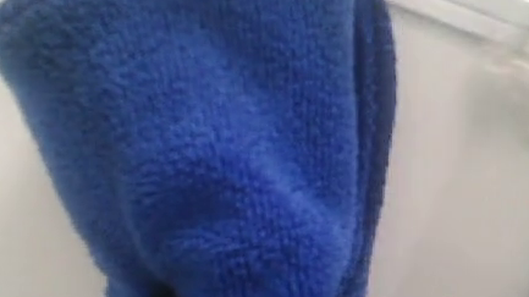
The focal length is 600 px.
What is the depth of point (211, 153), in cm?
9.4
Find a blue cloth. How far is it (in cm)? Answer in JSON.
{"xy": [222, 181], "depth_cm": 9.4}
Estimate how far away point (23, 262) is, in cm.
15.0
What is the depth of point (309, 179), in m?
0.10
